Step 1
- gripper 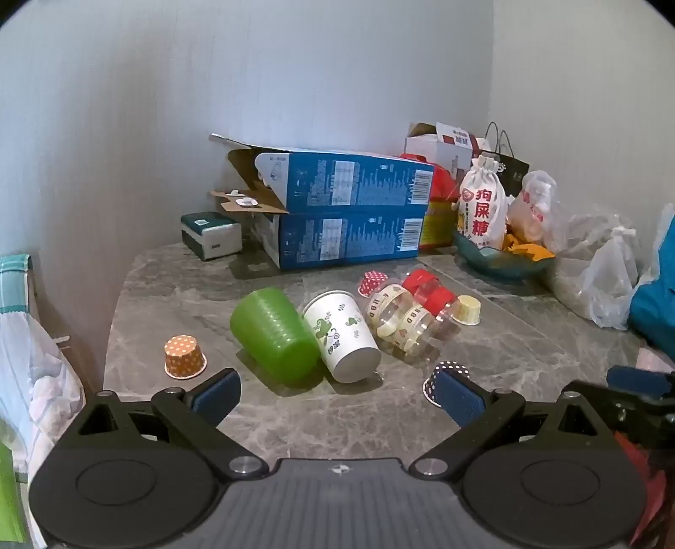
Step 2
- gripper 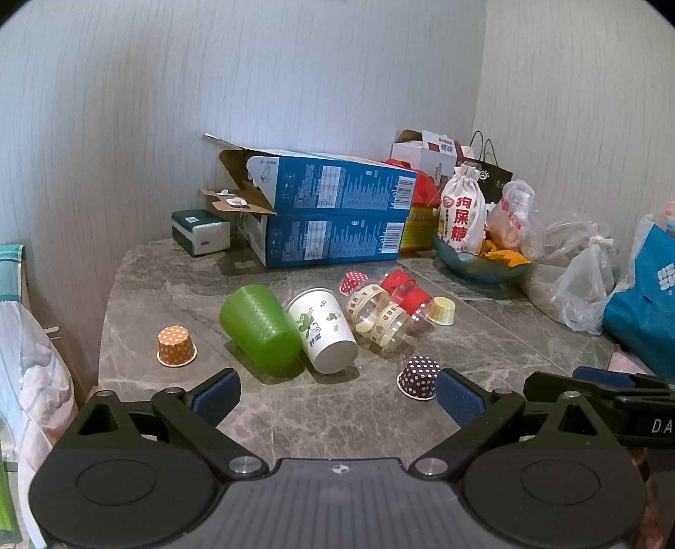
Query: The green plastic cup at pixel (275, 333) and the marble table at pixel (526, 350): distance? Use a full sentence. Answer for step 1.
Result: In the real scene, the green plastic cup at pixel (275, 333) and the marble table at pixel (526, 350) are separated by 0.337 m, point to point.
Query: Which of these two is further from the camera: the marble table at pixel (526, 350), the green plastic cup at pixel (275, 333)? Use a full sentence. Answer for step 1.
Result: Checking the marble table at pixel (526, 350) against the green plastic cup at pixel (275, 333), the farther from the camera turns out to be the marble table.
